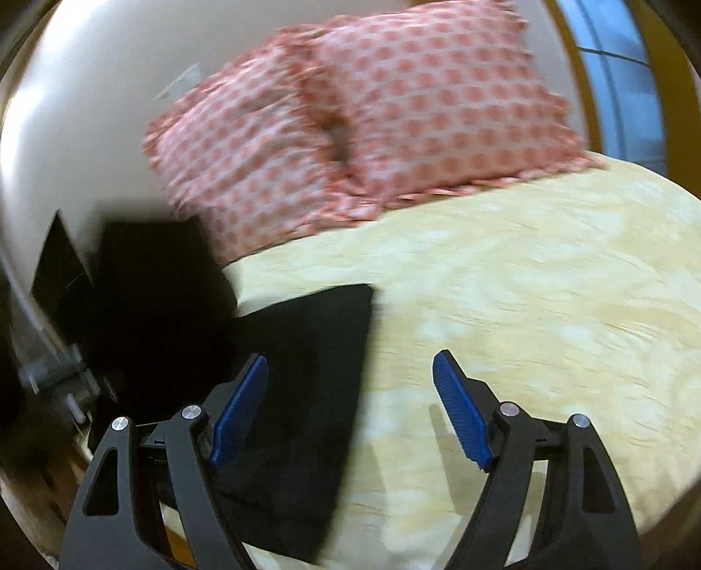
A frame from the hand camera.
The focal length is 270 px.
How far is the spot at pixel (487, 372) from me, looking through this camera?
about 0.139 m
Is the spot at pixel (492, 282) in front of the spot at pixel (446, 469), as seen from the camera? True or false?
false
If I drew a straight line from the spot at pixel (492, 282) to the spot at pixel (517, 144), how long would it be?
about 0.282 m
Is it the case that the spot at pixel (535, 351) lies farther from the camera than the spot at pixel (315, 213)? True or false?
false
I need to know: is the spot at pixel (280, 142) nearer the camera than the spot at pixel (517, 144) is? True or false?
false
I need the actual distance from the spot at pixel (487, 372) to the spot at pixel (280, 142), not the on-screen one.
about 0.482 m
